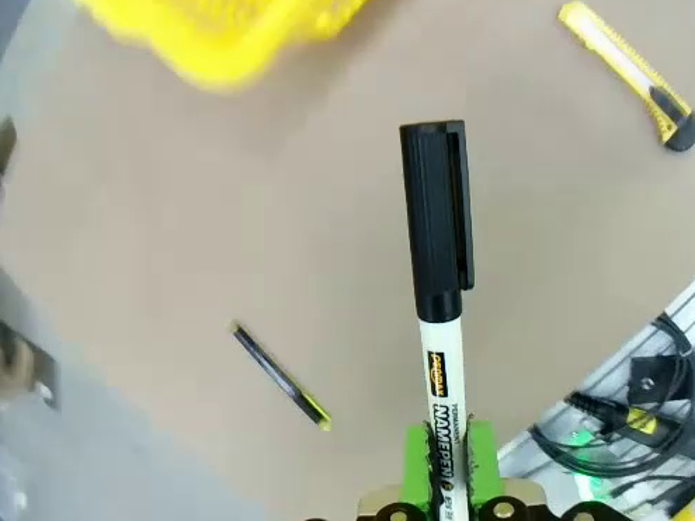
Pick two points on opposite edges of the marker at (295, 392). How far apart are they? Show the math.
Physical size ≈ 13.8 cm
Edges: (231, 328), (331, 427)
Size in the image = √((331 - 231)² + (427 - 328)²) = 141 px
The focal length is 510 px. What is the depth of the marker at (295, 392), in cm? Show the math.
Distance = focal length × physical size / size in the image = 510 × 13.8 / 141 = 49.9 cm
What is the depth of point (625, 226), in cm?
39.0
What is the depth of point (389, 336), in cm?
44.8
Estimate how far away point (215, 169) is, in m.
0.405
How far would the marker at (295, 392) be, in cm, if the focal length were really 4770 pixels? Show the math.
Distance = focal length × physical size / size in the image = 4770 × 13.8 / 141 = 466.9 cm
